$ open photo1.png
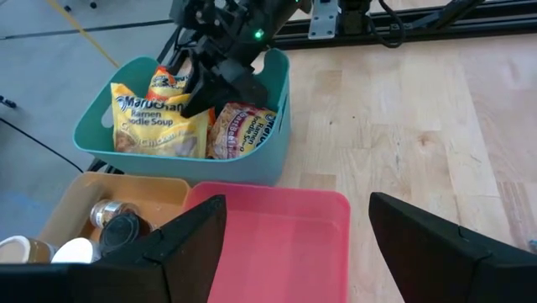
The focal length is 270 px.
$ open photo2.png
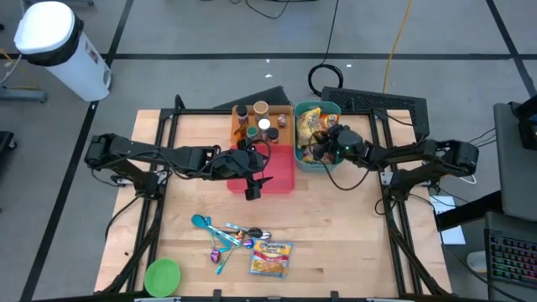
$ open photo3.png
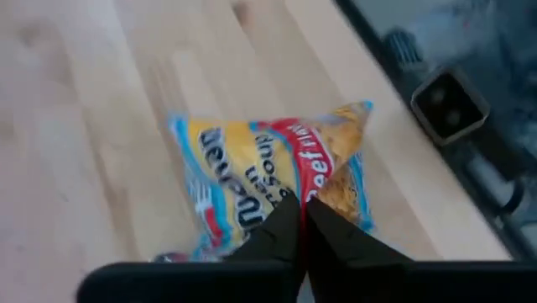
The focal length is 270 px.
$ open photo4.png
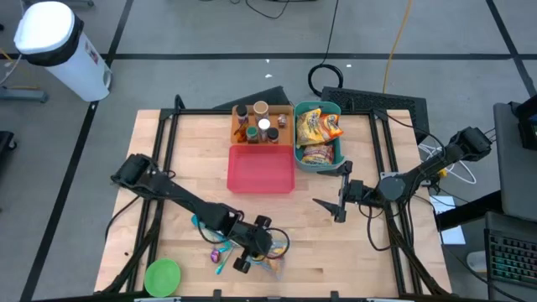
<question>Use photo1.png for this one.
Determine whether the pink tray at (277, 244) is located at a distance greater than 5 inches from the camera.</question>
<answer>yes</answer>
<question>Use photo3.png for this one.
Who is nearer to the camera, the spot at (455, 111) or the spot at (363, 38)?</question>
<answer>That would be the spot at (455, 111).</answer>
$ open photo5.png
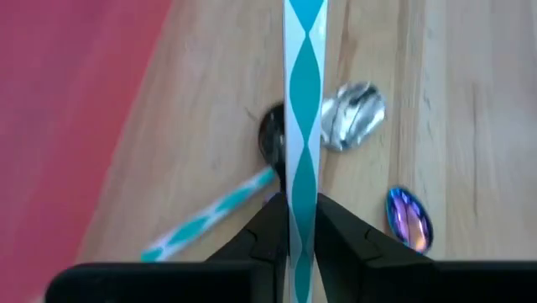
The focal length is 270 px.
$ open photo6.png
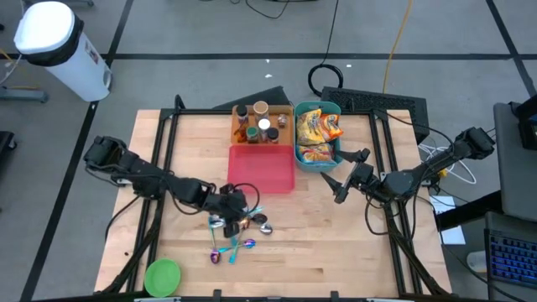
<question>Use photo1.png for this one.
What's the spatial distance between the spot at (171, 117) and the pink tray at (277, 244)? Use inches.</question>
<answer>About 8.2 inches.</answer>
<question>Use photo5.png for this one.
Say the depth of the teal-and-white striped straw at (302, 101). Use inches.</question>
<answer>About 2.9 inches.</answer>
